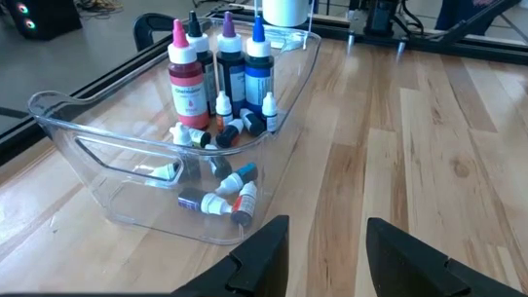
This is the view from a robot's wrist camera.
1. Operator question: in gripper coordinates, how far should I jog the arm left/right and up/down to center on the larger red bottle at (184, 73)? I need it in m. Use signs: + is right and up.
(-0.139, 0.046)
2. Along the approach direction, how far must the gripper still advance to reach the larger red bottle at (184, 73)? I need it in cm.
25.4
